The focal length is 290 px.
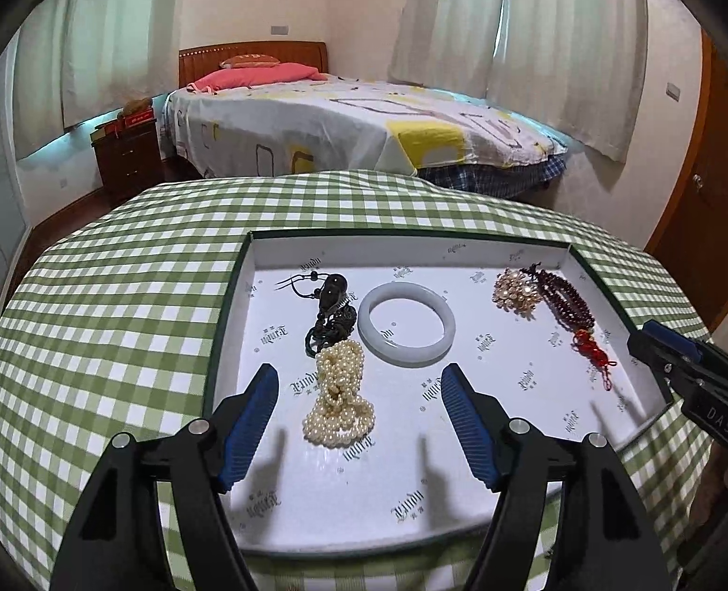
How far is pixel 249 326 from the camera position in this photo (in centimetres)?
18.9

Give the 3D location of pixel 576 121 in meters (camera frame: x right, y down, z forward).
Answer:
(1.134, -0.927, 1.019)

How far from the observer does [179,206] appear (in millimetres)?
301

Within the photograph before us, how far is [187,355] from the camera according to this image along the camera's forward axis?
0.545 feet

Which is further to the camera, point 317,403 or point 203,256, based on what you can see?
point 203,256

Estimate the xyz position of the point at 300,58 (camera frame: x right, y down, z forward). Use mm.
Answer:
(-550, -2106, 1883)

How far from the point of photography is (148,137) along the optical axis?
1247mm

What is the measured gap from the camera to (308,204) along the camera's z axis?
1.044ft

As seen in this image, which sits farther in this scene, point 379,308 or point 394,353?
point 379,308

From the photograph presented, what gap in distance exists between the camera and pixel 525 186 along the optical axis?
1.023m

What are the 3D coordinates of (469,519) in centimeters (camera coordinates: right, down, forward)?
(5.6, 11.7, 11.1)

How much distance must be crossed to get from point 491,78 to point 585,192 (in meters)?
0.871

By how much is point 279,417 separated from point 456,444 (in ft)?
0.331

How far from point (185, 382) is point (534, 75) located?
6.071 feet

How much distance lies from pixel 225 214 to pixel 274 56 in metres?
2.458

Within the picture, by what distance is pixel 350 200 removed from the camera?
0.330 meters

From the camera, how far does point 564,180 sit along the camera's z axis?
1.286 m

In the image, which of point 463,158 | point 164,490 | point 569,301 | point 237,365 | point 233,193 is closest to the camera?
point 164,490

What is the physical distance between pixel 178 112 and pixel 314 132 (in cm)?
137.9

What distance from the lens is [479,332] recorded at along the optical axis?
20.5 cm

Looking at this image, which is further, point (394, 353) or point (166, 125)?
point (166, 125)

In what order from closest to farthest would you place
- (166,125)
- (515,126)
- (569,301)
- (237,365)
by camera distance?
(237,365)
(569,301)
(515,126)
(166,125)

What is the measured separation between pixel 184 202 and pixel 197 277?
0.527 feet
